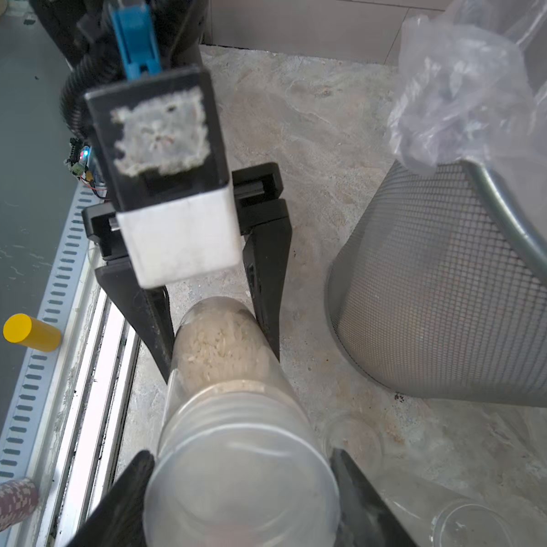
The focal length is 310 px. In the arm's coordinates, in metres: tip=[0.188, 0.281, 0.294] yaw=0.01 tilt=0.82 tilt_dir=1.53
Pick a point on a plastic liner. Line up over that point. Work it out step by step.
Plastic liner: pixel (463, 90)
Spot straight below the gripper: (221, 427)
Offset right in the image ≈ 0.098 m
Offset up in the image ≈ 0.139 m
Image right, in the arm's axes = (cos(yaw), sin(yaw)) = (cos(0.01), sin(0.01)) = (1.000, 0.010)
Image up, in the arm's axes = (-sin(yaw), cos(yaw)) = (-0.010, 1.000)
Move = offset right × image right + offset up × image up = 0.098 × (1.000, 0.010) + 0.139 × (-0.010, 1.000) = (0.097, 0.140) m
Target = tip + move = (0.188, 0.281) + (0.097, 0.140) = (0.285, 0.421) m
Length of the move = √(0.097² + 0.140²) = 0.170 m
Lined up already (within 0.02 m)? 0.170 ≥ 0.02, so no
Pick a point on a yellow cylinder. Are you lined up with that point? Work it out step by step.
Yellow cylinder: pixel (30, 331)
Spot straight below the gripper: (221, 427)
Offset right in the image ≈ -0.208 m
Offset up in the image ≈ 0.089 m
Image right, in the arm's axes = (cos(yaw), sin(yaw)) = (cos(0.01), sin(0.01)) = (1.000, 0.010)
Image up, in the arm's axes = (-sin(yaw), cos(yaw)) = (-0.010, 1.000)
Move = offset right × image right + offset up × image up = -0.208 × (1.000, 0.010) + 0.089 × (-0.010, 1.000) = (-0.209, 0.087) m
Target = tip + move = (0.188, 0.281) + (-0.209, 0.087) = (-0.021, 0.368) m
Length of the move = √((-0.209)² + 0.087²) = 0.226 m
Lined up (within 0.02 m)? 0.226 ≥ 0.02, so no
